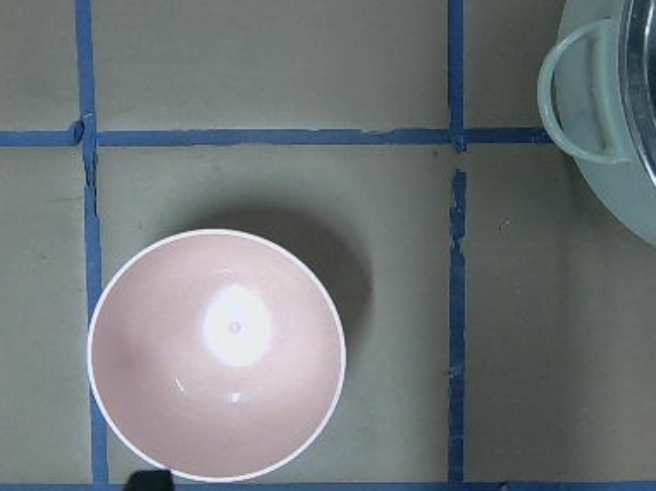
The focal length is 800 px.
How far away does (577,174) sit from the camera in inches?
20.24

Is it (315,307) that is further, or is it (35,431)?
(35,431)

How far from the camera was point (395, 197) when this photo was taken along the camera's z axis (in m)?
0.519

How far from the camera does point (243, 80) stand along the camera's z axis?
1.677ft

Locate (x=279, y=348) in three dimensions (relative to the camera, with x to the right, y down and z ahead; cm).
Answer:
(-3.1, 6.7, 52.8)

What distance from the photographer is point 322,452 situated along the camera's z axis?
54.6 cm

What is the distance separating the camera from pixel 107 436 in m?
0.549

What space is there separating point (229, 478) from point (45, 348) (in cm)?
16.2

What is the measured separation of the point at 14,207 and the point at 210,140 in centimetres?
13.6

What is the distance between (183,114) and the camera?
51.5cm

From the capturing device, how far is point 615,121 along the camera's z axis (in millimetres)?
385

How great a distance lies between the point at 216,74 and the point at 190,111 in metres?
0.029

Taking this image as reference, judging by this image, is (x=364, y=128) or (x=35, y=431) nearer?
(x=364, y=128)

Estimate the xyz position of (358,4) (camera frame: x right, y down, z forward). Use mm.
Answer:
(20, -154, 502)

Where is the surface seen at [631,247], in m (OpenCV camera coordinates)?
(0.199, 0.001, 0.520)

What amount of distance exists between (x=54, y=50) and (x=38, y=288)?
156mm

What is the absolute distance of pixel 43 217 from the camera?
52.8 centimetres

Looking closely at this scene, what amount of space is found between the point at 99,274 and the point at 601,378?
0.340 metres

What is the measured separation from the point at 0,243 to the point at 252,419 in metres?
0.201

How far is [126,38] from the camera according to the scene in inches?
20.04
